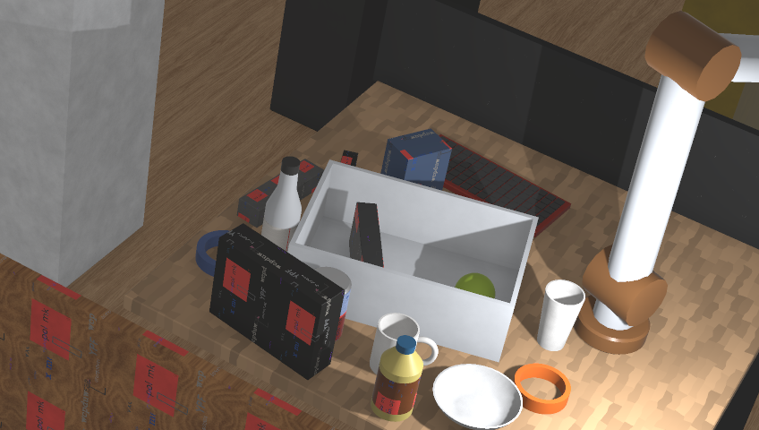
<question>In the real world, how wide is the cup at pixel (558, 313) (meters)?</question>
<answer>Maybe 0.06 metres.</answer>
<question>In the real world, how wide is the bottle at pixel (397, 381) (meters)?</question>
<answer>Maybe 0.07 metres.</answer>
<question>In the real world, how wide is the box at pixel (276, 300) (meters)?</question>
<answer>Maybe 0.23 metres.</answer>
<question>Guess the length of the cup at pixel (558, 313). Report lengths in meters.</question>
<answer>Probably 0.12 metres.</answer>
